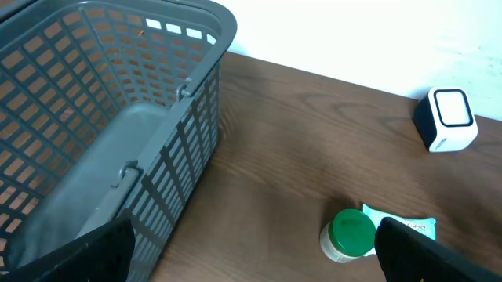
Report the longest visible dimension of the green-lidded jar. 9.3 cm
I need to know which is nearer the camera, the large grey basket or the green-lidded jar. The green-lidded jar
